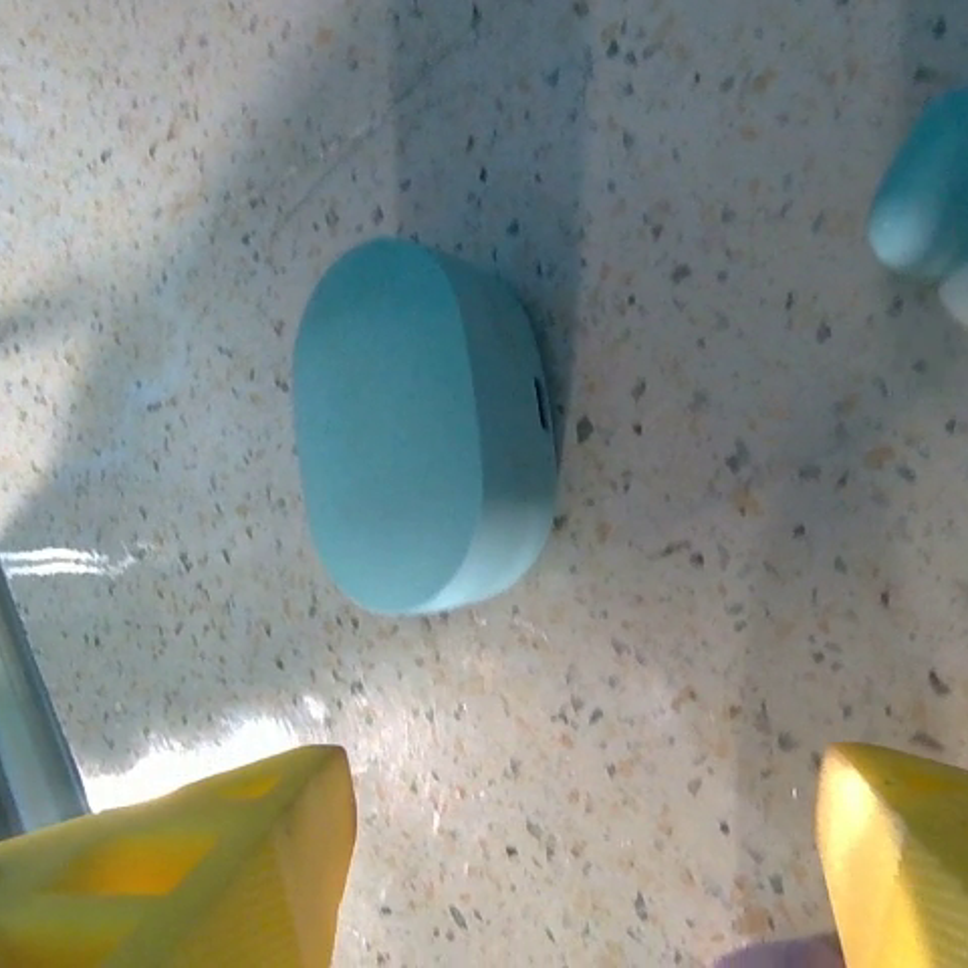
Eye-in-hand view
The gripper lines up with the teal earbud by moving to the right.
Vertical direction in the photo, the teal earbud to the teal case located at column 426, row 428: down.
from the camera's view, the teal earbud is, relative to the teal case located at column 426, row 428, on the right.
